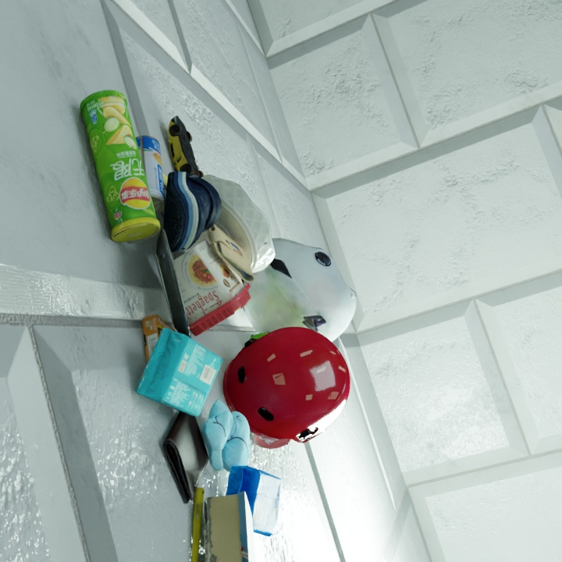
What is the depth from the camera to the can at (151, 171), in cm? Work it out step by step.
Edges: (143, 135), (161, 214)
Real size across the line of sight ≈ 13.1 cm
Size in the image = sqrt((161 - 143)^2 + (214 - 135)^2) = 81 px
Focal length ≈ 720 px
Distance = focal length * real size / size in the image = 720 * 13.1 / 81 = 116.4 cm
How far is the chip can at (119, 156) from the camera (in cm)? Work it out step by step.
Edges: (101, 90), (138, 240)
Real size across the line of sight ≈ 22.2 cm
Size in the image = sqrt((138 - 101)^2 + (240 - 90)^2) = 154 px
Distance = focal length * real size / size in the image = 720 * 22.2 / 154 = 103.8 cm
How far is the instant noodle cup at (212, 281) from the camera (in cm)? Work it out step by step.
Edges: (184, 252), (229, 317)
Real size across the line of sight ≈ 12.9 cm
Size in the image = sqrt((229 - 184)^2 + (317 - 252)^2) = 79 px
Distance = focal length * real size / size in the image = 720 * 12.9 / 79 = 117.6 cm
